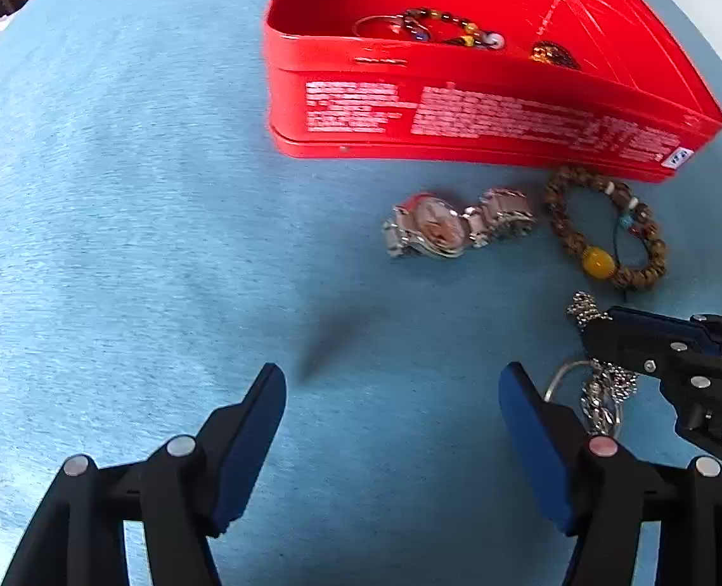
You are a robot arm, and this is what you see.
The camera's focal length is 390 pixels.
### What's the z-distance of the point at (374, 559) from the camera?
about 9.6cm

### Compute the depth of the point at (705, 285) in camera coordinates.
about 14.6cm

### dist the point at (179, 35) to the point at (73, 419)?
about 18.9cm

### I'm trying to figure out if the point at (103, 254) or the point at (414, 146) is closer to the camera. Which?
the point at (103, 254)

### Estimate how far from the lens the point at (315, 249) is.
about 12.5cm

